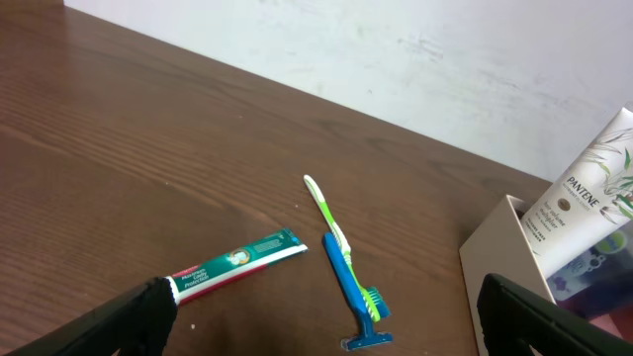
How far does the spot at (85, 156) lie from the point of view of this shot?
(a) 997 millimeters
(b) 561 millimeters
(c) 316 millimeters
(c) 316 millimeters
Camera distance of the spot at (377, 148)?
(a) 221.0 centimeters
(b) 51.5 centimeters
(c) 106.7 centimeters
(b) 51.5 centimeters
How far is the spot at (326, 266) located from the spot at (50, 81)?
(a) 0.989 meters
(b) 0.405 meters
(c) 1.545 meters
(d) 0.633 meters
(b) 0.405 meters
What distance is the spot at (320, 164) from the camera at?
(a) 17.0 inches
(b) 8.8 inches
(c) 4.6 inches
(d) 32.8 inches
(a) 17.0 inches
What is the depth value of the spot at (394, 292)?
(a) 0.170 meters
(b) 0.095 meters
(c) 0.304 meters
(c) 0.304 meters
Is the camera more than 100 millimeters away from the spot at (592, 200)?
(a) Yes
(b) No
(a) Yes
